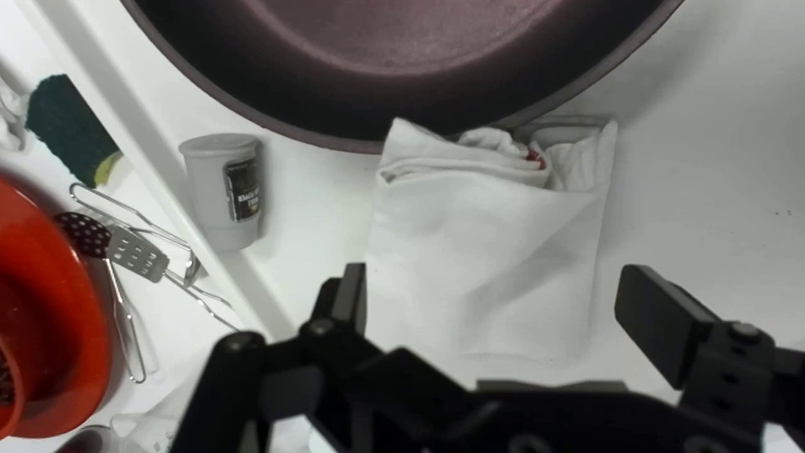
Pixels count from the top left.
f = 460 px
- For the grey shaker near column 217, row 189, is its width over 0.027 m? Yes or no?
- Yes.
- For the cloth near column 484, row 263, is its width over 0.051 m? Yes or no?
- Yes.
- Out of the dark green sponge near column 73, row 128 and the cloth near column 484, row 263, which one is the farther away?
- Looks like the dark green sponge.
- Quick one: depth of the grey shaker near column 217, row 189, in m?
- Somewhere near 0.283 m.
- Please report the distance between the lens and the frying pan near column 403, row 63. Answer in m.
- Around 0.266 m.
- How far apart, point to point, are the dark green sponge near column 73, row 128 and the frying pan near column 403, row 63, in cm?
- Best guess: 23.2 cm.
